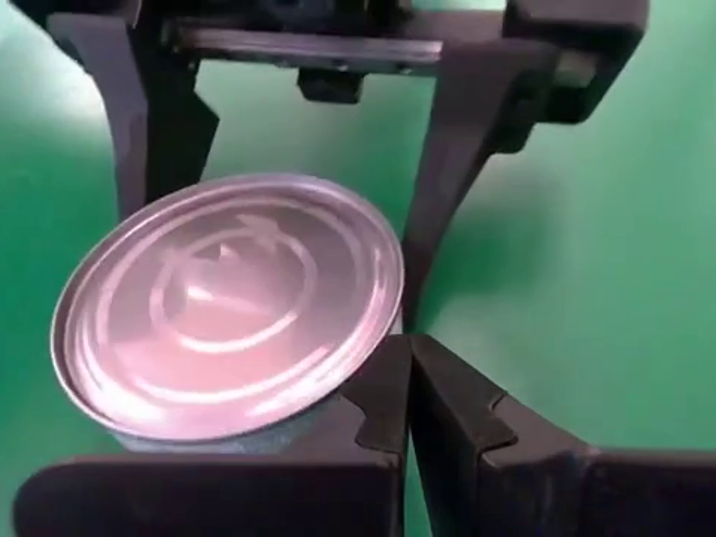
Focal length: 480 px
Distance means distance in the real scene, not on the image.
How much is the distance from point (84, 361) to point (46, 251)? Roughly 3.8 inches.
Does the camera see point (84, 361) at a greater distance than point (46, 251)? No.
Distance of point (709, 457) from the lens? The camera is 1.4 inches from point (709, 457).
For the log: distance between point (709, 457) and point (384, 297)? Estimated: 3.1 inches.
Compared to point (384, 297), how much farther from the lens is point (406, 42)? Roughly 1.1 inches farther from the camera.
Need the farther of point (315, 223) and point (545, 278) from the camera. Point (545, 278) is further away.
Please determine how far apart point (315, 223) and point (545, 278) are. Straight line: 3.2 inches.
